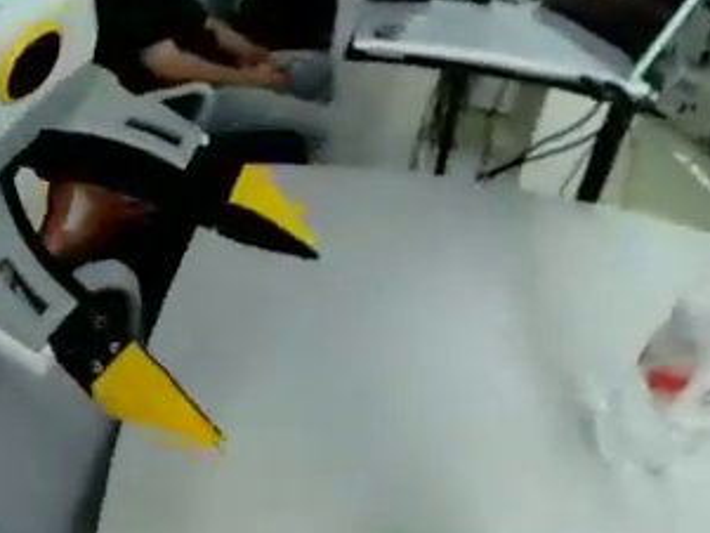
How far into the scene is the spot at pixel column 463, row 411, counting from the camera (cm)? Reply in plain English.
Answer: From where the picture was taken, the spot at pixel column 463, row 411 is about 26.8 cm away.
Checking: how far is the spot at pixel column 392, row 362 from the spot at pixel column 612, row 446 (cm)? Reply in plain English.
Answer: Measured point to point, the spot at pixel column 392, row 362 and the spot at pixel column 612, row 446 are 13.9 cm apart.
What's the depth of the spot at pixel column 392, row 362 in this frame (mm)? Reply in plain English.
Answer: The spot at pixel column 392, row 362 sits 295 mm from the camera.
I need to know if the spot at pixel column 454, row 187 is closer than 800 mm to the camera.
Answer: yes
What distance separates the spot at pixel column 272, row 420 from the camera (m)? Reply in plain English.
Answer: The estimated depth of the spot at pixel column 272, row 420 from the camera is 0.256 m.
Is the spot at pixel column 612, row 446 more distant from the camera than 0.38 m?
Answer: no
